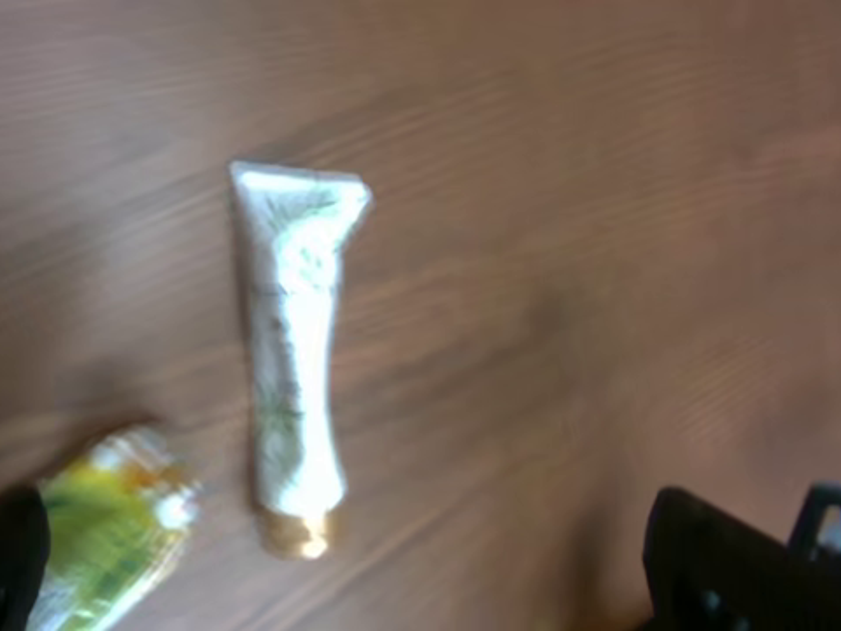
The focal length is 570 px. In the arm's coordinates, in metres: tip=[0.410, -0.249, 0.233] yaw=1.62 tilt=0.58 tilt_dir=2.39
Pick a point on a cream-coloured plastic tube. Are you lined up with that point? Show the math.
Cream-coloured plastic tube: pixel (305, 207)
Going straight down, the gripper lands at: (148, 350)
Gap right in the image ~ 0.075 m
Gap up in the image ~ 0.077 m
Image right, in the arm's axes = (cos(yaw), sin(yaw)) = (cos(1.62), sin(1.62)) = (-0.049, 0.999)
Image up, in the arm's axes = (-sin(yaw), cos(yaw)) = (-0.999, -0.049)
Move = gap right * image right + gap up * image up = 0.075 * (-0.049, 0.999) + 0.077 * (-0.999, -0.049) = (-0.081, 0.071) m
Goal = tip + move = (0.410, -0.249) + (-0.081, 0.071) = (0.329, -0.178) m
Distance to move = sqrt((-0.081)**2 + 0.071**2) = 0.108 m
Lined up (within 0.02 m)? 0.108 >= 0.02, so no
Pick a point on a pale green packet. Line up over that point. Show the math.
Pale green packet: pixel (118, 498)
Going straight down, the gripper lands at: (148, 350)
Gap right in the image ~ -0.019 m
Gap up in the image ~ -0.066 m
Image right, in the arm's axes = (cos(yaw), sin(yaw)) = (cos(1.62), sin(1.62)) = (-0.049, 0.999)
Image up, in the arm's axes = (-sin(yaw), cos(yaw)) = (-0.999, -0.049)
Move = gap right * image right + gap up * image up = -0.019 * (-0.049, 0.999) + (-0.066) * (-0.999, -0.049) = (0.067, -0.016) m
Goal = tip + move = (0.410, -0.249) + (0.067, -0.016) = (0.477, -0.265) m
Distance to move = sqrt(0.067**2 + (-0.016)**2) = 0.069 m
Already lined up (within 0.02 m)? 0.069 >= 0.02, so no
